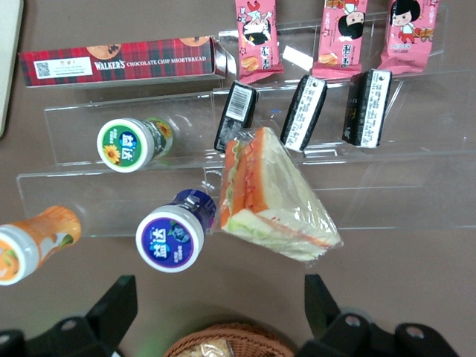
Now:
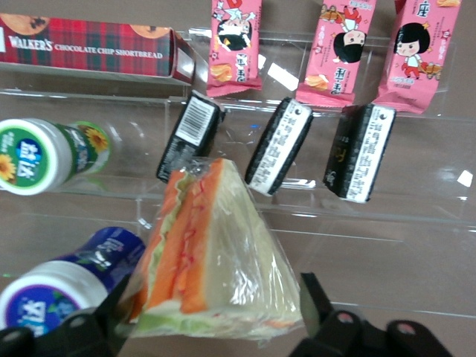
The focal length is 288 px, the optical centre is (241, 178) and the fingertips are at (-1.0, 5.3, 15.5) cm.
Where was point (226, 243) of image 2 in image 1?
[274, 179]
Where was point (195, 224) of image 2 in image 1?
[252, 170]
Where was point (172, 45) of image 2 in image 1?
[212, 49]
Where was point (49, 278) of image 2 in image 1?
[166, 213]
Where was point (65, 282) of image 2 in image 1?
[176, 215]
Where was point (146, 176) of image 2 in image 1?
[202, 153]
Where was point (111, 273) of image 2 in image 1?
[199, 213]
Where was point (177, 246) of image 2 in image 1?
[242, 184]
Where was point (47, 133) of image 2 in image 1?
[137, 126]
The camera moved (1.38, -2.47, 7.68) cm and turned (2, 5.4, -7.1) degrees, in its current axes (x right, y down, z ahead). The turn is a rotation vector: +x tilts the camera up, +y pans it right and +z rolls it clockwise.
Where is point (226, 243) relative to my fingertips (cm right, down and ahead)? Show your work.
Same point in image 1: (274, 179)
Lens distortion: small
Without the rotation = (274, 179) rotated by (-2, -5.4, 7.1) degrees = (246, 191)
Parallax in y = 191 - 243 = -52 px
Pixels from centre = 191 - 178 = 13 px
Depth = (focal length · move down - pixels from centre · move ahead) / parallax = (288 · (-2.47) - 13 · 7.68) / (-52) = (-711.36 - 99.84) / (-52) = -811.2 / (-52) = 15.6 cm
Right of the camera = (x - centre x) · depth / focal length = (226 - 241) · 15.6 / 288 = -0.8 cm
Down from the camera = (y - centre y) · depth / focal length = (243 - 178) · 15.6 / 288 = 3.5 cm
From the fingertips = (right, down, depth) - fingertips = (-0.8, 3.5, 15.6) - (-1.0, 5.3, 15.5) = (0.2, -1.8, 0.1) cm
Between the fingers? maybe
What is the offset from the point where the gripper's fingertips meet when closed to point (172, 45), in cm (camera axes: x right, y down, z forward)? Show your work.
Same point in image 1: (212, 49)
Lens distortion: small
Without the rotation = (212, 49) rotated by (-2, -5.4, 7.1) degrees = (201, 55)
Parallax in x = 201 - 172 = 29 px
Pixels from centre = 201 - 241 = -40 px
Depth = (focal length · move right - pixels from centre · move ahead) / parallax = (288 · 1.38 - (-40) · 7.68) / 29 = (397.44 - (-307.2)) / 29 = 704.64 / 29 = 24.3 cm
Right of the camera ≈ -5.9 cm
Down from the camera ≈ -11.4 cm
From the fingertips = (right, down, depth) - fingertips = (-5.9, -11.4, 24.3) - (-1.0, 5.3, 15.5) = (-4.9, -16.7, 8.8) cm
Between the fingers? no
